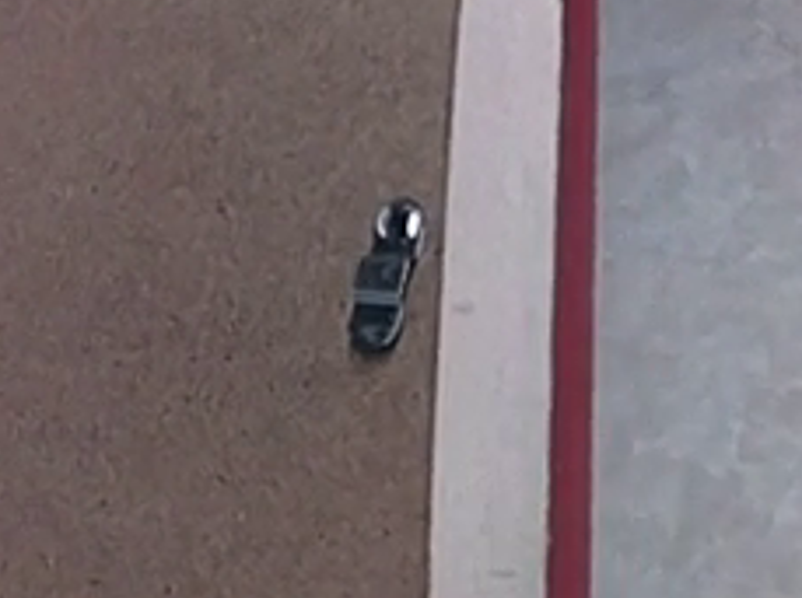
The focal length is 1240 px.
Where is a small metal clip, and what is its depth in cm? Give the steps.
Location: (386, 271)
Endpoints: (365, 355), (406, 200)
Apparent size = √((406 − 365)² + (355 − 200)²) = 160 px
Physical size ≈ 2.3 cm
Distance = focal length × physical size ÷ apparent size = 1240 × 2.3 ÷ 160 = 17.8 cm
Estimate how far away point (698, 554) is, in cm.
31.1
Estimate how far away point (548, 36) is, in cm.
17.3
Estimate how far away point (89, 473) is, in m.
0.173
